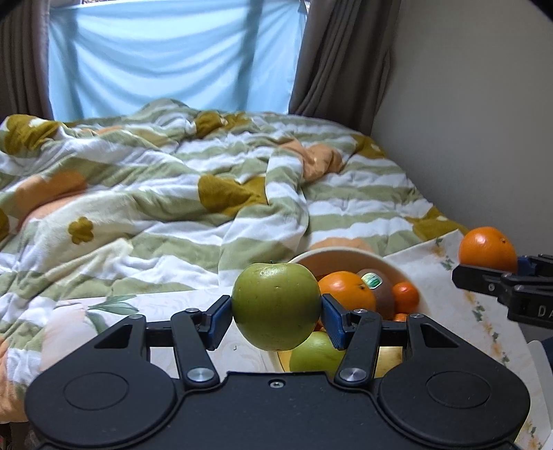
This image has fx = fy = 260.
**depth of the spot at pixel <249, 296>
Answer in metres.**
0.124 metres

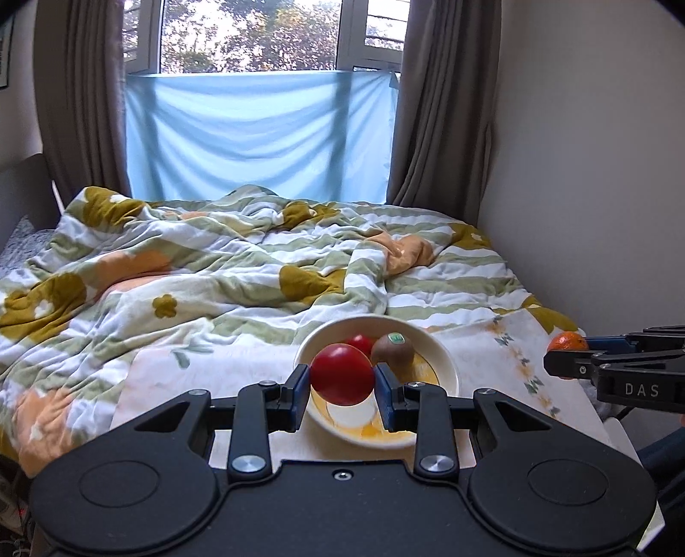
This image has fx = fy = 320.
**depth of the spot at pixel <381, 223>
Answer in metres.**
1.139 metres

